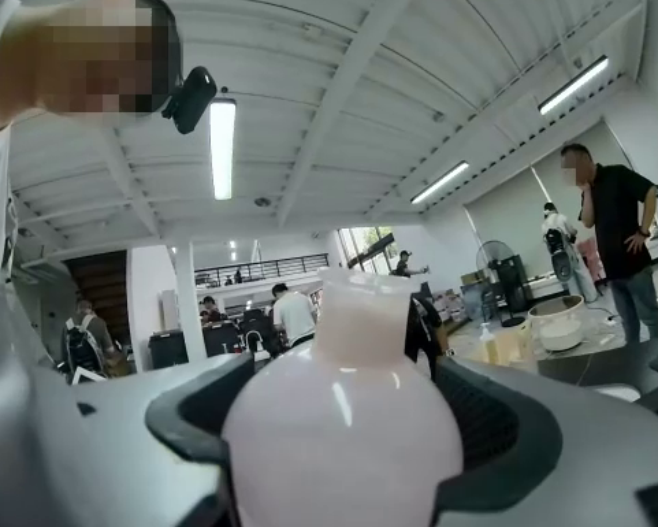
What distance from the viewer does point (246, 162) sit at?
2072 mm

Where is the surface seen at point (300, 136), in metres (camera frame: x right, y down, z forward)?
(-0.309, -1.299, 1.907)

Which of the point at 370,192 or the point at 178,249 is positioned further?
the point at 370,192

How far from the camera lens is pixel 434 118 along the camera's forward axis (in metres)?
1.908

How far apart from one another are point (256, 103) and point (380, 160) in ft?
5.729

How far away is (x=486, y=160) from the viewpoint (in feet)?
9.505

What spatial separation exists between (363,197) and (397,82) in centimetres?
207.8

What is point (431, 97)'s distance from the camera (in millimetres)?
1623

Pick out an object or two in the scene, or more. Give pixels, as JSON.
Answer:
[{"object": "pale pink round bottle", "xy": [342, 457]}]

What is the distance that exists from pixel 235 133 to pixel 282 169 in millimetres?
739

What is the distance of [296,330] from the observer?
2308 millimetres

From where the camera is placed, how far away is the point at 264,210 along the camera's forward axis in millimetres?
3139

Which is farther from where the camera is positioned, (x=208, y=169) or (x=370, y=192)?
(x=370, y=192)

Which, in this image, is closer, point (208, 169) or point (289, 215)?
point (208, 169)

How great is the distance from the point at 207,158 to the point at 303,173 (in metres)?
1.049

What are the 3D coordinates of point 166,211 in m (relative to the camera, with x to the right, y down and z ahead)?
(-2.248, -0.698, 2.409)

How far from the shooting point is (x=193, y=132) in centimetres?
149.3

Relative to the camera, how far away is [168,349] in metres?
2.401
